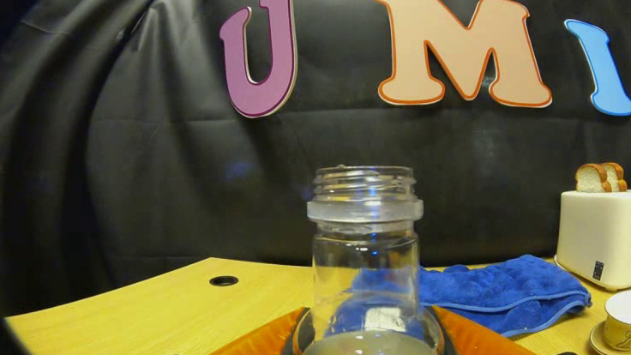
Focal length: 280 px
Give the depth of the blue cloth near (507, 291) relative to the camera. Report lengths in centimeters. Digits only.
23.2
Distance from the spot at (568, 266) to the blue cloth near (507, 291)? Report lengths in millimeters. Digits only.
227
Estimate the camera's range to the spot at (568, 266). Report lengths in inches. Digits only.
11.7
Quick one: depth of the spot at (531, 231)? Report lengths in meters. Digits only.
0.403
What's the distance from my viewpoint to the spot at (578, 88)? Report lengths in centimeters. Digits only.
34.8
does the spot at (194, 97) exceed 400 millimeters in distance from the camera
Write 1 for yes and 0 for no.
1
